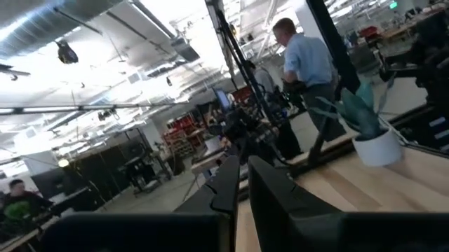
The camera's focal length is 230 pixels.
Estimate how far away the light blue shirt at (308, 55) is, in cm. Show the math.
Physical size ≈ 42.7 cm
Endpoints: (308, 37), (308, 86)
Apparent size = 86 - 37 = 49 px
Depth = focal length × physical size / apparent size = 230 × 42.7 / 49 = 200.4 cm
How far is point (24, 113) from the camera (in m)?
3.473
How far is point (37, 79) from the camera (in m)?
3.580
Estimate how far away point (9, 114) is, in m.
3.332
